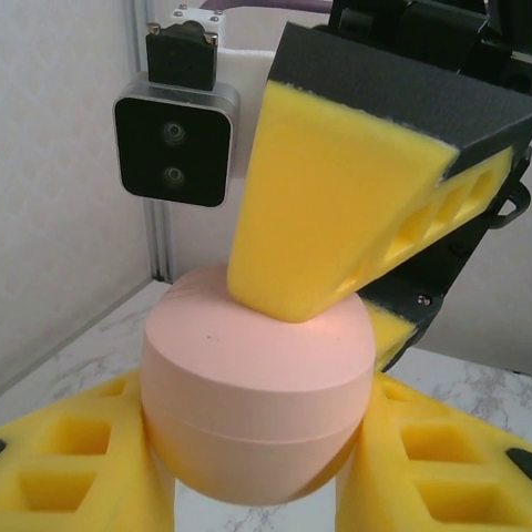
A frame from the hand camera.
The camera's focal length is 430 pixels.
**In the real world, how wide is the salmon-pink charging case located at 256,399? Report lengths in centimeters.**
That'd be about 3.4 cm.

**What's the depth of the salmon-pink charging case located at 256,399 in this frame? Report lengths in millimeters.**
Around 56 mm.

